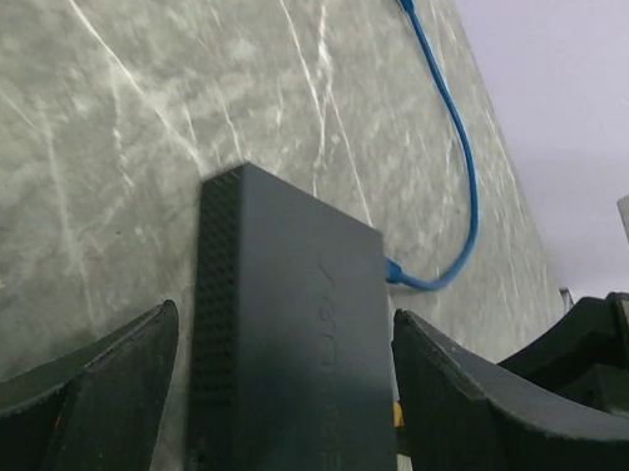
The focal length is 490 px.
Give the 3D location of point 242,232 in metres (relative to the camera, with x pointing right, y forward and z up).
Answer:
(-0.025, 0.172, 0.001)

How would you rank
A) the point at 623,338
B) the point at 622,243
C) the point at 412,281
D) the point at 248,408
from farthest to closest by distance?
the point at 622,243 → the point at 412,281 → the point at 623,338 → the point at 248,408

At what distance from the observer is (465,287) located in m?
0.401

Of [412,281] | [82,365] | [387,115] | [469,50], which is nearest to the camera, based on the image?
[82,365]

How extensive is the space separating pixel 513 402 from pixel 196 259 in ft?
0.432

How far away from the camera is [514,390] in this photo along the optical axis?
85 mm

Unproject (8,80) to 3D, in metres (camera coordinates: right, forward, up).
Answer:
(-0.091, 0.144, 0.046)

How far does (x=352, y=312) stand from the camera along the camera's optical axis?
209mm

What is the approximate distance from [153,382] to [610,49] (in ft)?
2.070

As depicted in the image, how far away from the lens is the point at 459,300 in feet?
1.253

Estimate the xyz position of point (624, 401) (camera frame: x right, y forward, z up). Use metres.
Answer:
(0.106, 0.166, -0.057)

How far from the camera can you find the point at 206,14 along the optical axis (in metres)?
0.224

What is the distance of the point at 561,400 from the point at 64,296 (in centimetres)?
13.0

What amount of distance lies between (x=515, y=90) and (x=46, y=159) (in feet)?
1.977

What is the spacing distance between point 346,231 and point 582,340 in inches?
4.13

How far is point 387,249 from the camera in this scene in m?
0.308

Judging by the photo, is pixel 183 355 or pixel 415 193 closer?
pixel 183 355

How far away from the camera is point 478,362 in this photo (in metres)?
0.100

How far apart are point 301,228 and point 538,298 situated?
47.6 cm

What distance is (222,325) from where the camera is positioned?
0.162 m

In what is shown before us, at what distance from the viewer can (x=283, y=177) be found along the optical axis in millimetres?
240

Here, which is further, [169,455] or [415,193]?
[415,193]

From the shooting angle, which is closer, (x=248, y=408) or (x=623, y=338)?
(x=248, y=408)
